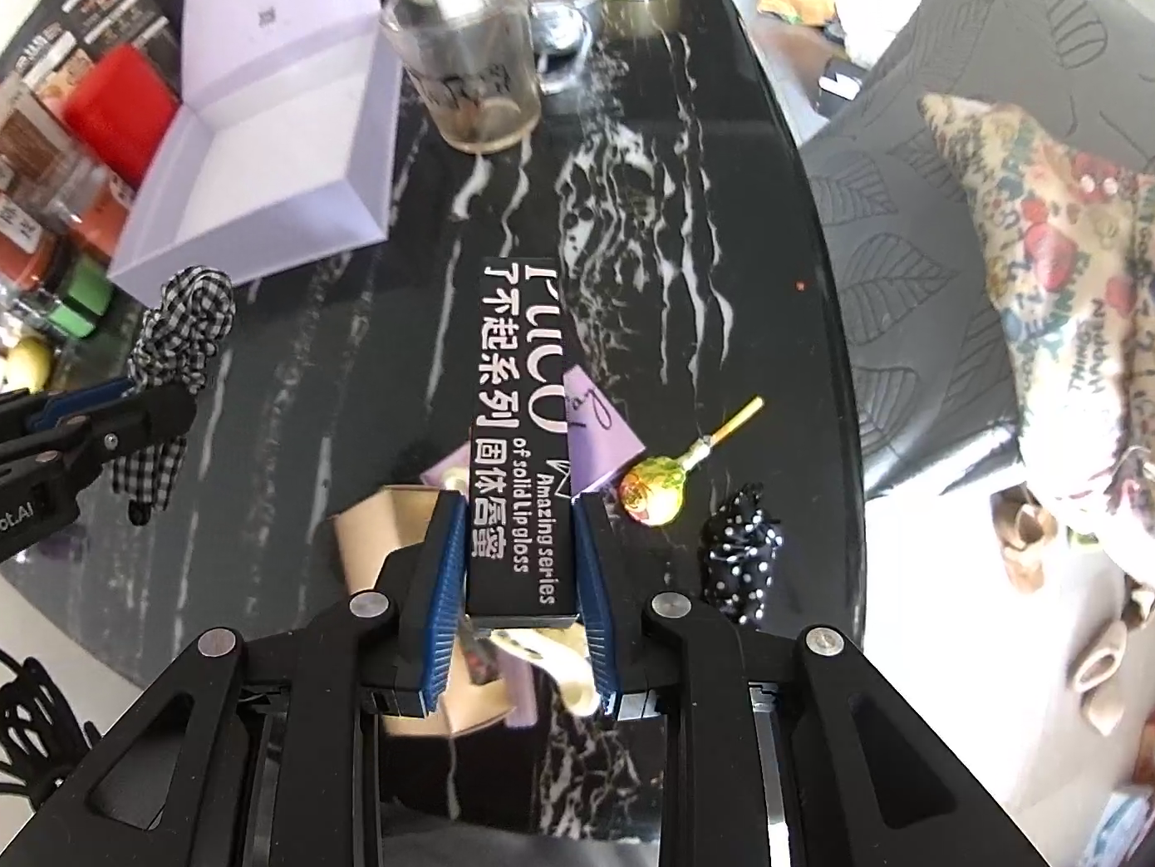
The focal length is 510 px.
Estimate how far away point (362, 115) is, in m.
0.288
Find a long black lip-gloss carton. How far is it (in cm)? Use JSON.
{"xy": [519, 556], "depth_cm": 11.2}
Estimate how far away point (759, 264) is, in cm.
25.2
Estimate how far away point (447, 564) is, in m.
0.090
